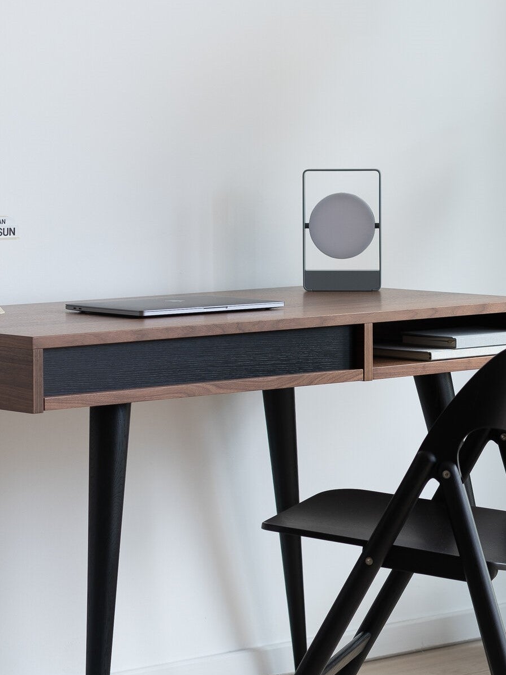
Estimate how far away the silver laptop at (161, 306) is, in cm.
253.7
